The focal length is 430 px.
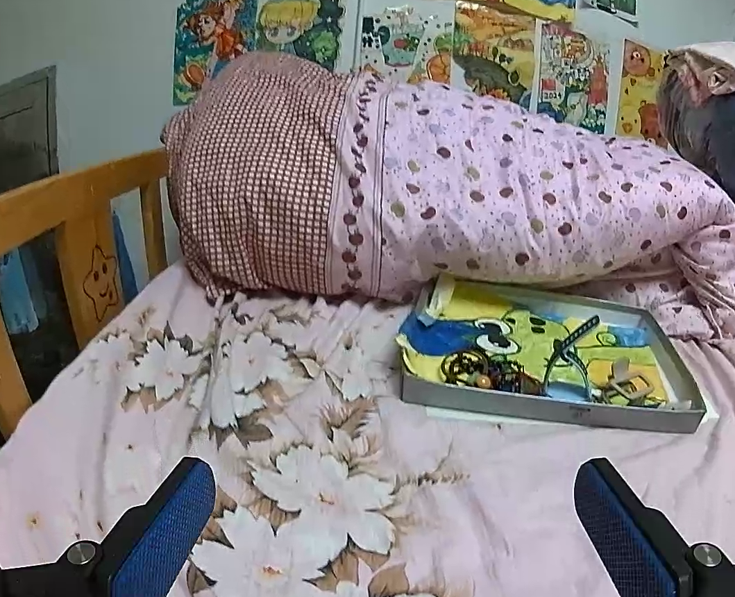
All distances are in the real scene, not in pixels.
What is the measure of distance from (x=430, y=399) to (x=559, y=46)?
1.24 meters

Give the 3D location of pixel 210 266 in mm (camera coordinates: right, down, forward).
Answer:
(-226, -50, 587)

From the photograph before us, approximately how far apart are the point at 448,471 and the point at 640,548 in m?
0.28

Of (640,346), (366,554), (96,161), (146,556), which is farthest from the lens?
(96,161)

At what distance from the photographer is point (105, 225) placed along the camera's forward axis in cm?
50.0

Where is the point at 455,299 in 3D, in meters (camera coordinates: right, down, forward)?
(0.127, 0.001, 0.605)

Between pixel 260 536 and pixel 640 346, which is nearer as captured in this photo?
pixel 260 536

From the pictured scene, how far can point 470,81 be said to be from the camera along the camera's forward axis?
1.12 metres

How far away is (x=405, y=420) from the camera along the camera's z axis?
0.39 meters

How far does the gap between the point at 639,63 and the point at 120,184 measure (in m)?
1.54

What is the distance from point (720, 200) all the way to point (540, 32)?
2.938 feet

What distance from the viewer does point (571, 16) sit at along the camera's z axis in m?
1.02

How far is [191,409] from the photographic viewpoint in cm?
35.6

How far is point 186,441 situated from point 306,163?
0.39 metres

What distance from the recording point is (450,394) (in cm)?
40.4

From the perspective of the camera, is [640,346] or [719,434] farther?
[640,346]

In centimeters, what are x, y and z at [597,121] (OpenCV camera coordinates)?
(74.5, -60.4, 117.5)

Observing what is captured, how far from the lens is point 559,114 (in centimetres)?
116.7

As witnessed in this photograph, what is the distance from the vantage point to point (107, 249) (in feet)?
1.68

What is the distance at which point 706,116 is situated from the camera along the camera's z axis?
578 millimetres

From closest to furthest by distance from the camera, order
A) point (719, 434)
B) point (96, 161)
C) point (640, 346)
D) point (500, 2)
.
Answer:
point (719, 434)
point (640, 346)
point (500, 2)
point (96, 161)

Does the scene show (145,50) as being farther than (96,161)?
No

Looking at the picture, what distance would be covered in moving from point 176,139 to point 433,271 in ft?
1.67
